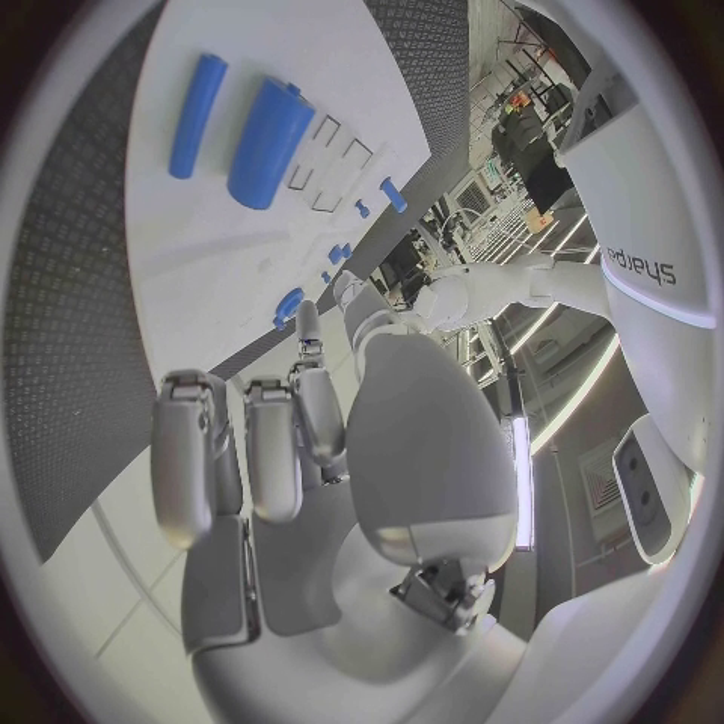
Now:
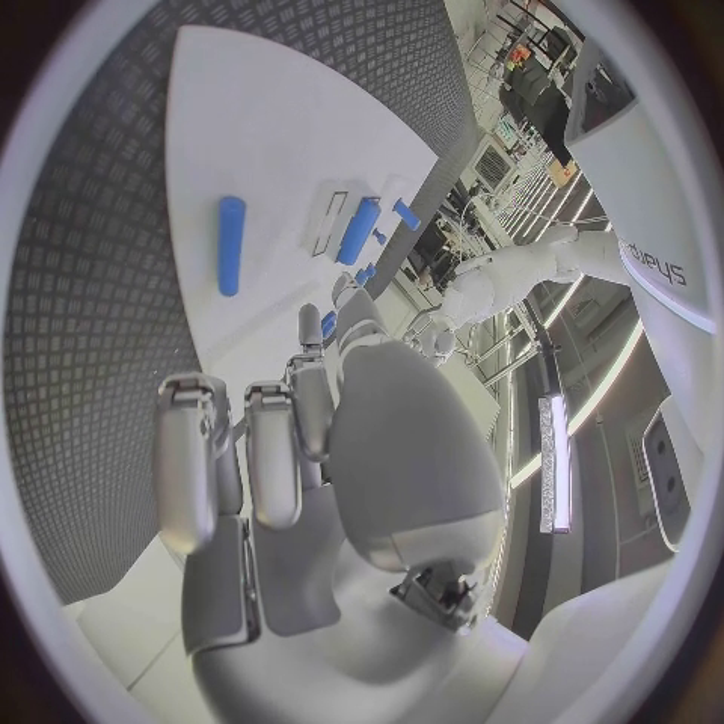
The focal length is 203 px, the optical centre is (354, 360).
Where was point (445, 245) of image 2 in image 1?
[419, 263]
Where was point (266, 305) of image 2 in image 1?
[224, 232]
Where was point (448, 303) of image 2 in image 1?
[421, 303]
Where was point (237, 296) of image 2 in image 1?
[192, 198]
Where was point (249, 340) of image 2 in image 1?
[197, 273]
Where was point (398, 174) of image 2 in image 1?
[392, 148]
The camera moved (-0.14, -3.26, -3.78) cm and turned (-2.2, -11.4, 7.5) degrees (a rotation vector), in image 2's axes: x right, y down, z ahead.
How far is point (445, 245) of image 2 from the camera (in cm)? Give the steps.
Match in image 1: (419, 263)
Lens distortion: too large to triangulate
Estimated depth ~ 165.8 cm
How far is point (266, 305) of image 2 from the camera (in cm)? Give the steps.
Match in image 1: (224, 232)
Lens distortion: too large to triangulate
Estimated depth ~ 18.7 cm
